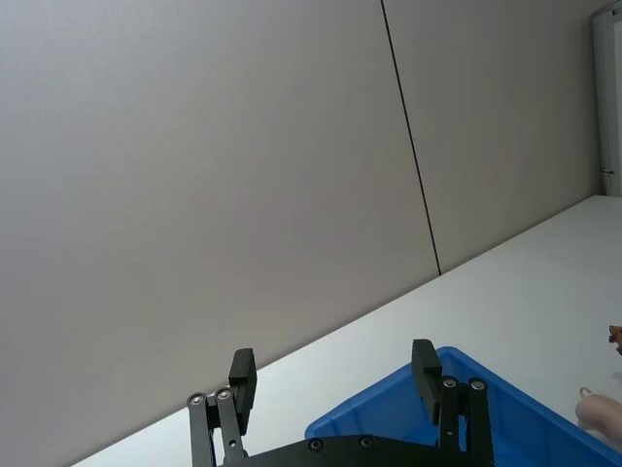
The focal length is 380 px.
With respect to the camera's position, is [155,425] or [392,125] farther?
[392,125]

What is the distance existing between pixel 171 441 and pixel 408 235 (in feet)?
1.452

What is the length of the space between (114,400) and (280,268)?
0.269 m

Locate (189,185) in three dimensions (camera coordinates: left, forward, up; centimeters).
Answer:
(15.6, 48.3, 5.3)

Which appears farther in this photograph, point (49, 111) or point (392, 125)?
point (392, 125)

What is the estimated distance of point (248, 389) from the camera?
169 mm

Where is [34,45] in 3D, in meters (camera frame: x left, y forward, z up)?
(0.295, 0.403, 0.193)

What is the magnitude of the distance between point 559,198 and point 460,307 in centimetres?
36.4

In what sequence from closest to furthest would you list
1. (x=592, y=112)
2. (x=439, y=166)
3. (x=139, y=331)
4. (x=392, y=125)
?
(x=139, y=331) → (x=392, y=125) → (x=439, y=166) → (x=592, y=112)

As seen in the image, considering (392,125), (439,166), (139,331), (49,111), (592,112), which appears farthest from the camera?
(592,112)

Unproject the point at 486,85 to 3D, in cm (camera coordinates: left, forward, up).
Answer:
(-29.0, 63.4, 23.7)

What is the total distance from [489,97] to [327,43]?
0.990ft

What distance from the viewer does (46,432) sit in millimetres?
453

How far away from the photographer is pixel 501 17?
620 millimetres

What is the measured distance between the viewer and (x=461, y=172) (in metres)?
0.647

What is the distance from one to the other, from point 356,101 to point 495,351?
38.1 cm

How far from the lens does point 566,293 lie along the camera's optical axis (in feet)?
1.743

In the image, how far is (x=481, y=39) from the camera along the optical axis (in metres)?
0.615

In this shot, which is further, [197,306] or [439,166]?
[439,166]

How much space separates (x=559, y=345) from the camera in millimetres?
443

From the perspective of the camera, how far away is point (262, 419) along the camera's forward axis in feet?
1.502

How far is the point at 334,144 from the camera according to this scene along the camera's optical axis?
553 millimetres

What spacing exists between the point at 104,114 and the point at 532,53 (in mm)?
677
